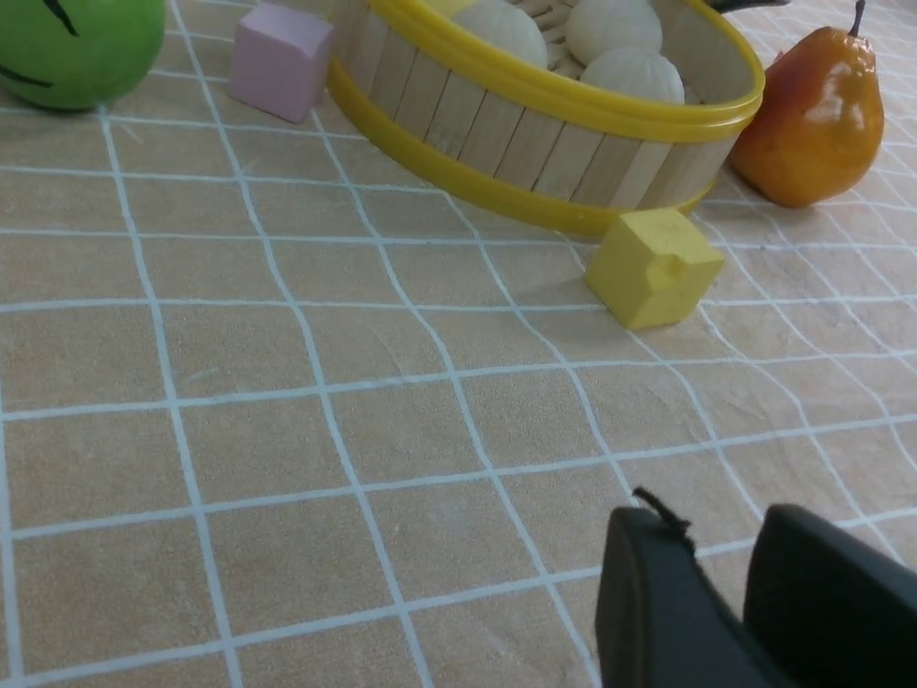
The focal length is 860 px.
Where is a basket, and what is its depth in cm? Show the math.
Pixel: (565, 154)
Edges: (348, 118), (751, 118)
Size in the image = 751 - 348 = 403 px
Physical size ≈ 18.1 cm
Depth = focal length * physical size / size in the image = 860 * 18.1 / 403 = 38.6 cm
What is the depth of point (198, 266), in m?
0.303
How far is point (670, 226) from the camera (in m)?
0.348
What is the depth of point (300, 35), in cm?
37.0
